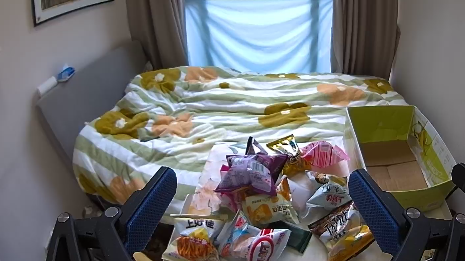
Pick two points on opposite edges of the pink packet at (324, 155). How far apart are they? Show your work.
Real span ≈ 7.0 cm
Edges: (319, 140), (328, 166)
Span in pixels = √((328 - 319)² + (166 - 140)²) = 28 px
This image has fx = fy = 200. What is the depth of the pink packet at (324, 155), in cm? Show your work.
Distance from the camera = focal length · real span / span in pixels = 200 · 7.0 / 28 = 50.0 cm
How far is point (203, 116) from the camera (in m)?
1.12
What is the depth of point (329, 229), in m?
0.33
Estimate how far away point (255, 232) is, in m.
0.32
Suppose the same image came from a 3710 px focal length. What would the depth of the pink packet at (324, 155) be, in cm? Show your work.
Distance from the camera = focal length · real span / span in pixels = 3710 · 7.0 / 28 = 927.5 cm
